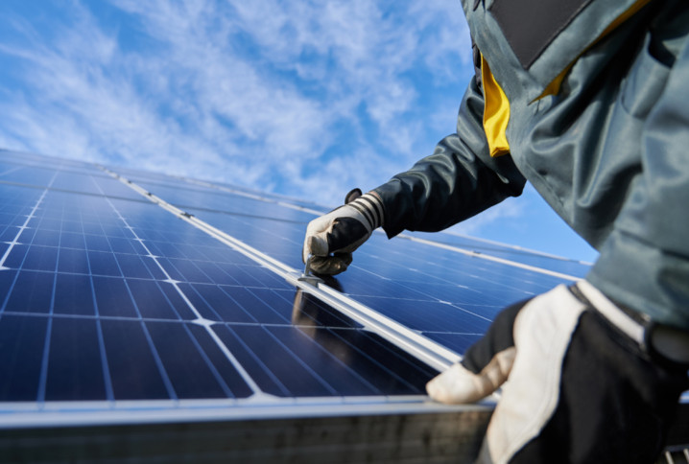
Input: Report the point-to-point distance between the white work glove at <342, 232> and the jacket sleeve at <451, 178>.
Output: That's roughly 21.5 cm.
Input: Report the depth value at the jacket sleeve at <451, 178>.
Output: Around 109.9 cm.
